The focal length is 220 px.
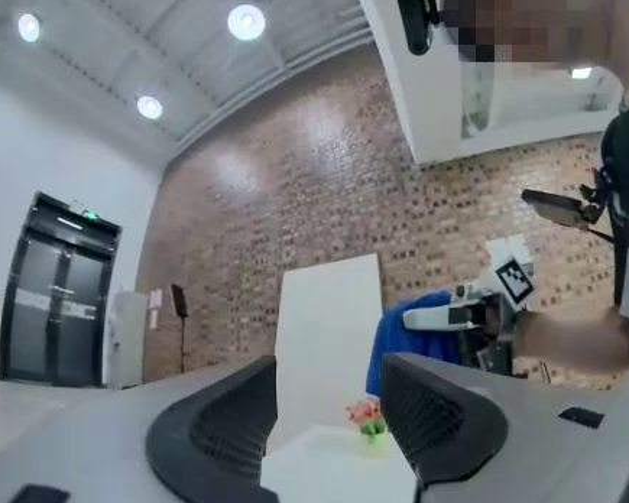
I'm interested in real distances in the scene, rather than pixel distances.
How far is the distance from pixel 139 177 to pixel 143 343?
3601mm

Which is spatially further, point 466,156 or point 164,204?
point 164,204

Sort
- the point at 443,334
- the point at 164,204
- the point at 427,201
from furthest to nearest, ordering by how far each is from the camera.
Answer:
the point at 164,204, the point at 427,201, the point at 443,334

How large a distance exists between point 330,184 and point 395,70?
122.5cm

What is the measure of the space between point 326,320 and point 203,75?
5123mm

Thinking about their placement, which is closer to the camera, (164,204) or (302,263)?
(302,263)

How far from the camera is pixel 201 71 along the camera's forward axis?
341.6 centimetres

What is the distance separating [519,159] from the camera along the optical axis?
1.286 meters

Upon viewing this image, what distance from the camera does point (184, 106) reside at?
13.417 feet

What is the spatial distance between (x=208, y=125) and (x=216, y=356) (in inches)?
180.88

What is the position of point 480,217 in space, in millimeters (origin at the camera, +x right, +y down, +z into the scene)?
(1223, -251, 1361)

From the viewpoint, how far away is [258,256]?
229.4 cm

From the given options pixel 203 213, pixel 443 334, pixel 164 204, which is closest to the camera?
pixel 443 334

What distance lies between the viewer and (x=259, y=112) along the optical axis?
11.047 feet

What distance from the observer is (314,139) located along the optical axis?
8.053 feet

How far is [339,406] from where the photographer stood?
1268 mm

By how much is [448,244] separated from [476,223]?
271 mm

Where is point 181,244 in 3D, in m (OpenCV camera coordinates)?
(-2.097, -0.100, 3.179)

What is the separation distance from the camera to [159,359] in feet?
8.862

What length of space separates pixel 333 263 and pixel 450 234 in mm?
941

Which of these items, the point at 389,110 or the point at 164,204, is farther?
the point at 164,204

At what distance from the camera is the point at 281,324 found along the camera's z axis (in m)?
1.783

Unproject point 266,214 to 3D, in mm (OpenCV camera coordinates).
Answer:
(-539, -416, 2430)
